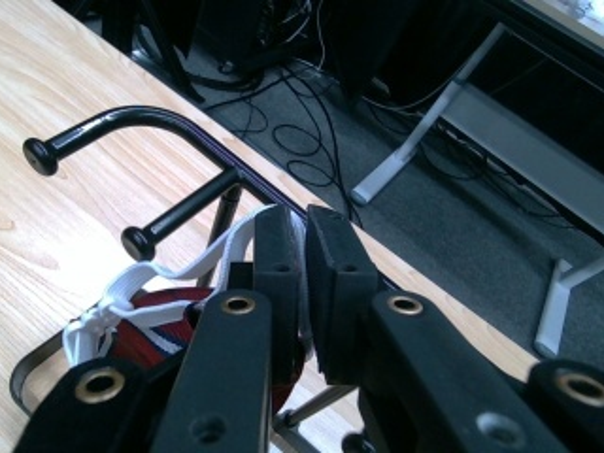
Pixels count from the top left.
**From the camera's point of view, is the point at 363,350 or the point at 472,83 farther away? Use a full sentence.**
Comparing the point at 363,350 and the point at 472,83, the more distant object is the point at 472,83.

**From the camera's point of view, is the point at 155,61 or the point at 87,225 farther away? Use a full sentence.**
Comparing the point at 155,61 and the point at 87,225, the more distant object is the point at 155,61.

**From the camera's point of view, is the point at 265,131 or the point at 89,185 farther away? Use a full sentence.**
Comparing the point at 265,131 and the point at 89,185, the more distant object is the point at 265,131.

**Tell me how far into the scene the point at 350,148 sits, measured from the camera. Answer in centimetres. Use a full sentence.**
The point at 350,148 sits 165cm from the camera.

